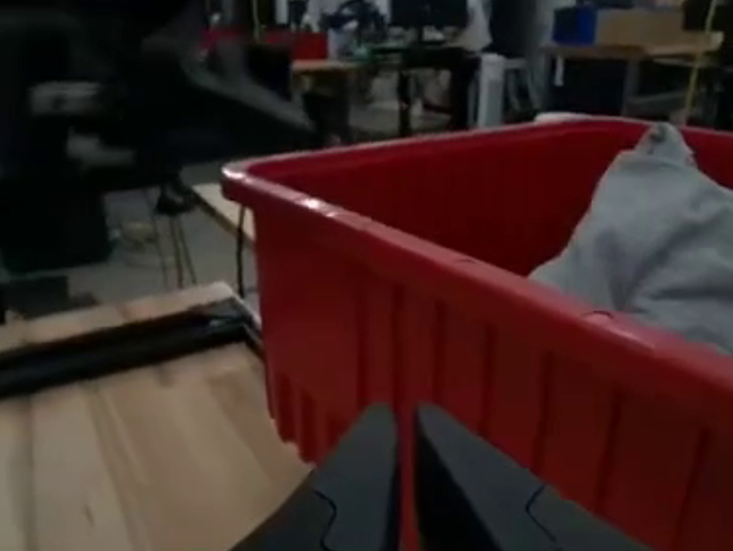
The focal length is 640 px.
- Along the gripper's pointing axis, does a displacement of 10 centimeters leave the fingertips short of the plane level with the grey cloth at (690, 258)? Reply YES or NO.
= YES
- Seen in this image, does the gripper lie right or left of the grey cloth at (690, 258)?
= left
